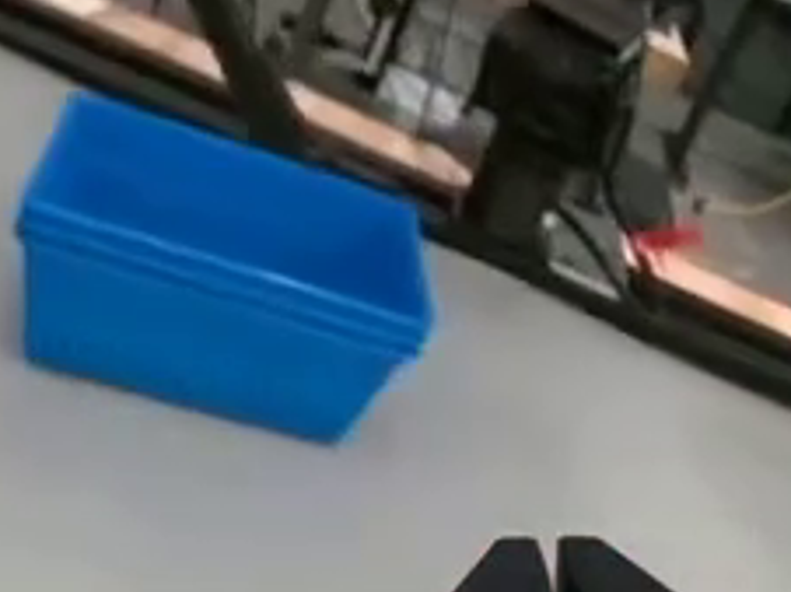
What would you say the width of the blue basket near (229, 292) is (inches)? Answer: 5.8
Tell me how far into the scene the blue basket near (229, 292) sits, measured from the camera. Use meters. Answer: 0.408
